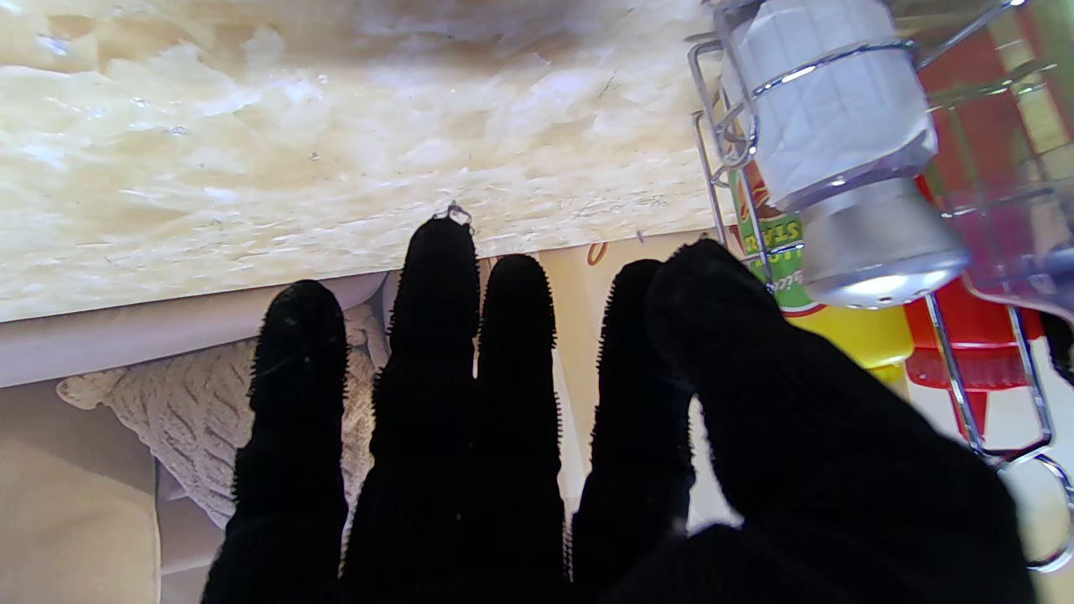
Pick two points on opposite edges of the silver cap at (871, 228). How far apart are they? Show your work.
Actual size ≈ 3.3 cm
Edges: (856, 188), (899, 304)
Apparent size = √((899 − 856)² + (304 − 188)²) = 124 px
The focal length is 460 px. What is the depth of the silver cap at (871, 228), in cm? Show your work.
Distance from the camera = focal length × actual size ÷ apparent size = 460 × 3.3 ÷ 124 = 12.2 cm
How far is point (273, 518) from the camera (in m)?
0.088
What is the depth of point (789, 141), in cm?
12.7
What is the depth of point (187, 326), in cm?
36.3
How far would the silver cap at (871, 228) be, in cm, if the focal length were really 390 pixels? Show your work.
Distance from the camera = focal length × actual size ÷ apparent size = 390 × 3.3 ÷ 124 = 10.4 cm
